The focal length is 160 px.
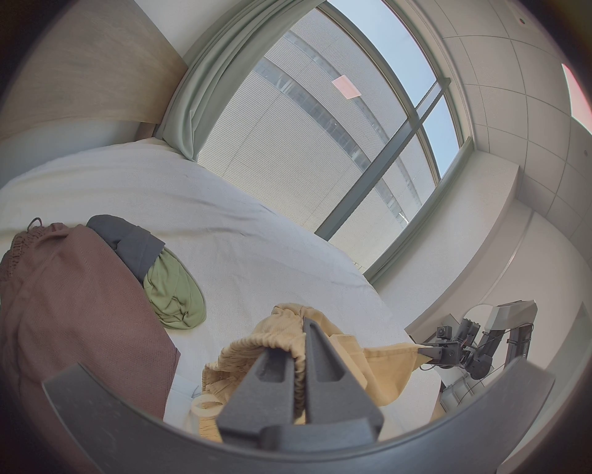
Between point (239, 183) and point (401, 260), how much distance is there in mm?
2110

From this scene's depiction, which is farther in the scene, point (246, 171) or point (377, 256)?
point (377, 256)

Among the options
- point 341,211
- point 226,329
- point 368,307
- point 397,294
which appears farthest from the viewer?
point 397,294

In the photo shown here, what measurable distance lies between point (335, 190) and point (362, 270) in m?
1.241

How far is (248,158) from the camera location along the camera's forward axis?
1080mm

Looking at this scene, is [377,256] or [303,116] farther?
[377,256]

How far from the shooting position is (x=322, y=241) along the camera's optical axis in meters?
1.419

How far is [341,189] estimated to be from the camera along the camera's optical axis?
4.938 feet

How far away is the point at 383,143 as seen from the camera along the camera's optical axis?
1.350 meters

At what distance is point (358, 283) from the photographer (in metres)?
1.102

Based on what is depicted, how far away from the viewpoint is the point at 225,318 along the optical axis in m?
0.276

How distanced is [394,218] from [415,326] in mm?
1509

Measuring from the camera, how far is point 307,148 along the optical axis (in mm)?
1185

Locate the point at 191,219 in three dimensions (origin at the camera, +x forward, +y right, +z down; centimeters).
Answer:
(42.3, -31.1, -5.2)

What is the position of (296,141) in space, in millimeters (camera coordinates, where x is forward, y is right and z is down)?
(1128, 1, -739)

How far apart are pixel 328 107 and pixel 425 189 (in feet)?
5.799

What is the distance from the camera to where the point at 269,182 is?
1.239m

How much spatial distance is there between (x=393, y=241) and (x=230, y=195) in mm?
2024

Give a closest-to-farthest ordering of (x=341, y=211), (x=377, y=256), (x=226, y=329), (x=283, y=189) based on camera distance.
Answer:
(x=226, y=329) → (x=283, y=189) → (x=341, y=211) → (x=377, y=256)

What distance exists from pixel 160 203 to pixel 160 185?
0.122 meters

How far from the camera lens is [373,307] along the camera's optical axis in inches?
34.72

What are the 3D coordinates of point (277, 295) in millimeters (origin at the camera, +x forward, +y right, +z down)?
(434, -53, 164)

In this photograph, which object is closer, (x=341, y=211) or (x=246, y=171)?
(x=246, y=171)
